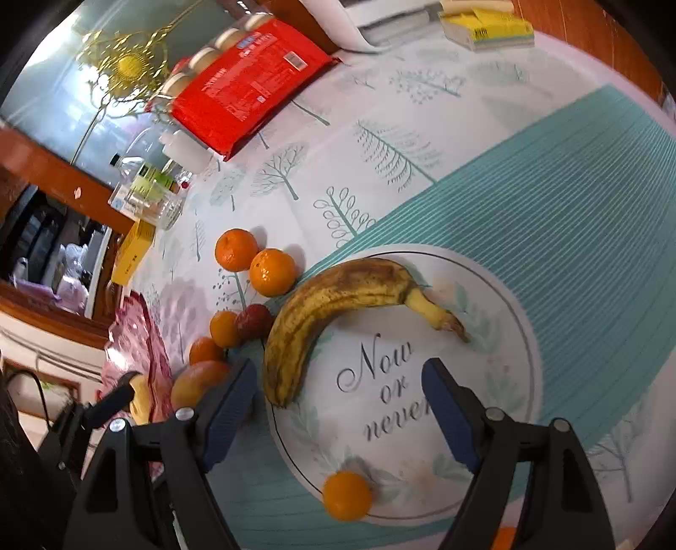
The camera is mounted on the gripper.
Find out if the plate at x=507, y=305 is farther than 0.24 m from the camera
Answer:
nope
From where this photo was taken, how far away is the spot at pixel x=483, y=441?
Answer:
0.060 m
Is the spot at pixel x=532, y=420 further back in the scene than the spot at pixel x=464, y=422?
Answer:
yep
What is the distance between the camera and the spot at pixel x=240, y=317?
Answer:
0.201 m
